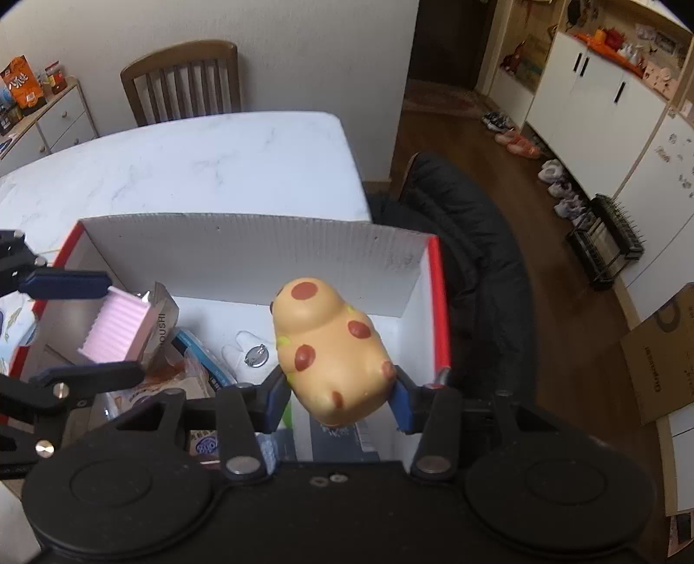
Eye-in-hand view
Between the wooden chair located at (182, 83) and the white marble table located at (195, 161), the distance is 84.1 centimetres.
The estimated depth of the white marble table located at (195, 161) from the camera is 39.5 centimetres.
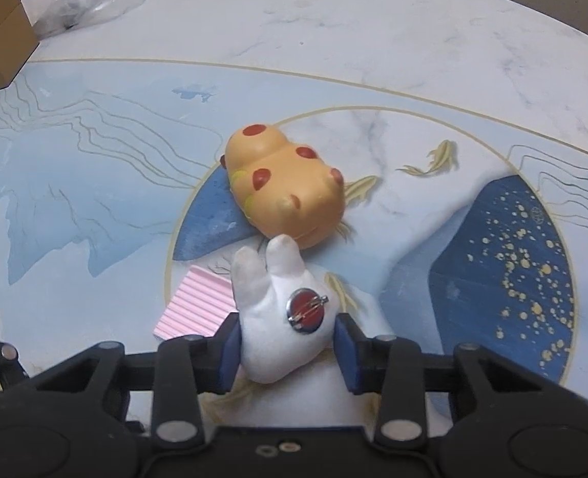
Between the pink ribbed tray located at (196, 304) and the white plush toy located at (278, 328), the distance is 7.8 centimetres.
The estimated depth of the pink ribbed tray located at (196, 304) from the camera is 18.9 centimetres.
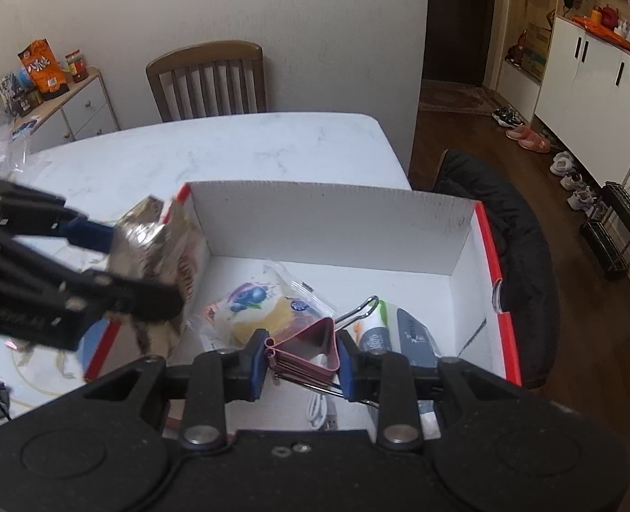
Between the dark jacket located at (519, 238) and the grey pack located at (414, 334), the distance is 19.1 centimetres.
The estimated depth of the dark jacket located at (519, 238) from the camera is 33.8 centimetres.
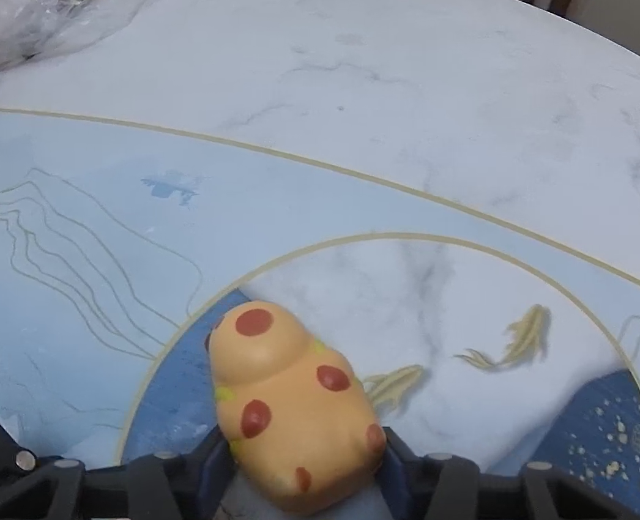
Between point (372, 360) and point (252, 166), the distance is 12.2 centimetres.
The estimated depth of point (252, 166) from the camera is 23.9 centimetres.
